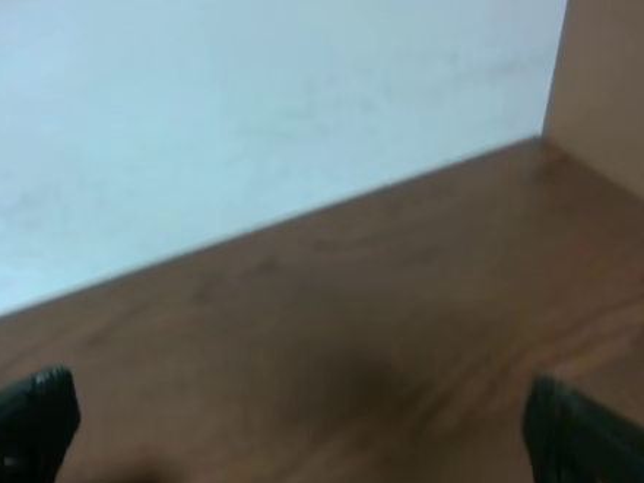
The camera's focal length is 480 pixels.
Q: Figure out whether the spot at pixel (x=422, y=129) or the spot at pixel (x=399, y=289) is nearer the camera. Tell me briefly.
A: That's the spot at pixel (x=399, y=289).
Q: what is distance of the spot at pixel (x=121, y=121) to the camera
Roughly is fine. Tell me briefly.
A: I'd estimate 50cm.
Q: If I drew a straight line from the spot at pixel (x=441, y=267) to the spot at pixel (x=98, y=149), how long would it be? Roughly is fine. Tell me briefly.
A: I get 41cm.
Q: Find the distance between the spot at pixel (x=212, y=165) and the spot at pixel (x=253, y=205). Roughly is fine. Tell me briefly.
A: Approximately 8cm.
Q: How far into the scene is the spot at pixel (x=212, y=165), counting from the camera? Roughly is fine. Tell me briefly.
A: That's 58cm.
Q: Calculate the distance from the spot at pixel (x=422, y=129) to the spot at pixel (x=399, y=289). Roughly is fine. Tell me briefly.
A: About 24cm apart.
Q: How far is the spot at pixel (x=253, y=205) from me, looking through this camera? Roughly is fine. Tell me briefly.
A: Roughly 63cm from the viewpoint.
